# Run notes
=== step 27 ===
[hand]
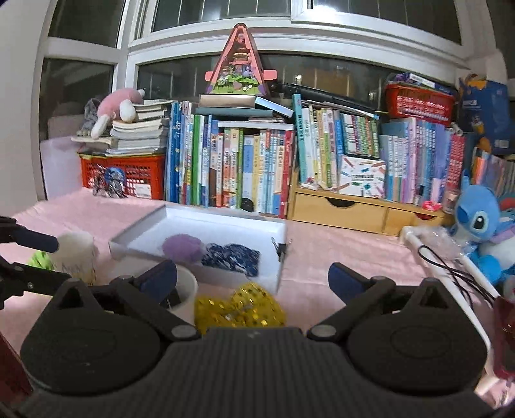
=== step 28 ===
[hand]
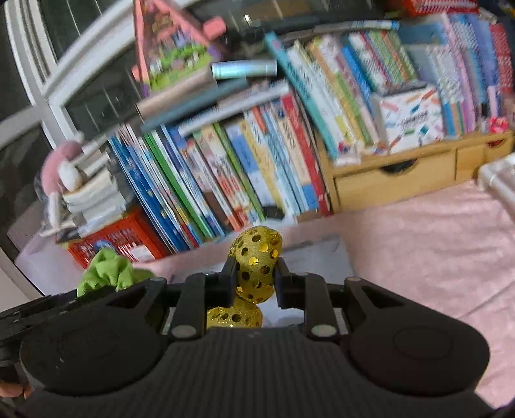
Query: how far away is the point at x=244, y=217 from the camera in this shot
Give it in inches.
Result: 19.7 inches
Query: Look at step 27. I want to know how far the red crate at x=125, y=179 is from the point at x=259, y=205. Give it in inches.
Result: 16.7 inches
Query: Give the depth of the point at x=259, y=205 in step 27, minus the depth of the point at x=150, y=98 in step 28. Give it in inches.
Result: 11.6 inches
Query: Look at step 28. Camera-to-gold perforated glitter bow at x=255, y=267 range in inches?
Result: 5.0 inches
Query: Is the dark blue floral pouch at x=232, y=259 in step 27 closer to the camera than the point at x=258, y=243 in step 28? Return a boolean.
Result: false
